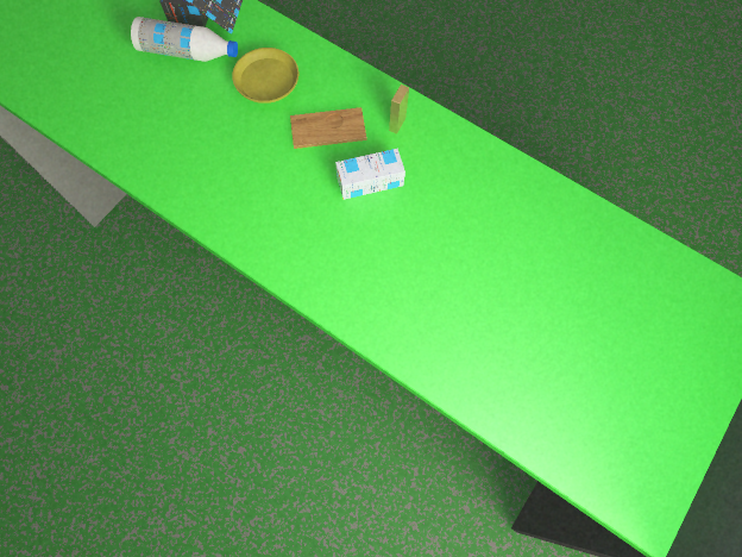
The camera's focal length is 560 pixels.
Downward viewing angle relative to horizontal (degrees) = 70
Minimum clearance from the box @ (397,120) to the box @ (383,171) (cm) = 6.6
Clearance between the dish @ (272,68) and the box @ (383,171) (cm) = 20.0
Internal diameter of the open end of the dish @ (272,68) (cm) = 12.9
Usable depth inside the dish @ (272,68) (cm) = 1.6
